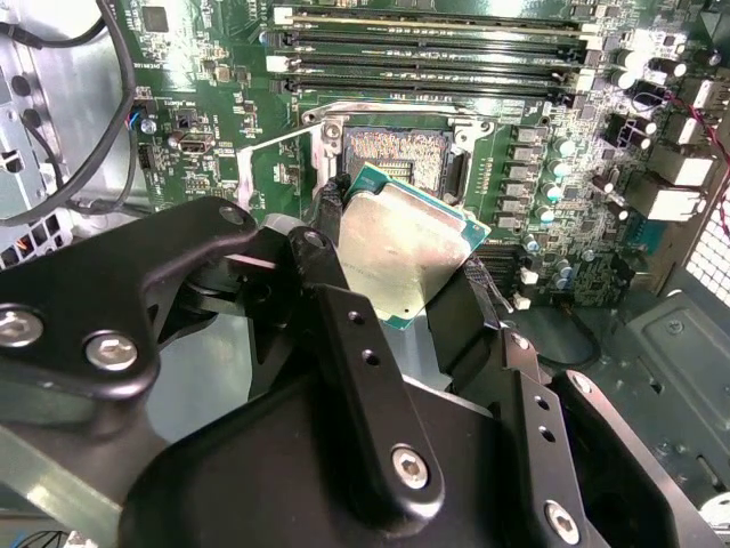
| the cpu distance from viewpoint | 14 cm |
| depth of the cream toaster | not in this picture |
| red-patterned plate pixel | not found |
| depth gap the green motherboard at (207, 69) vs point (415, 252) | 9 cm |
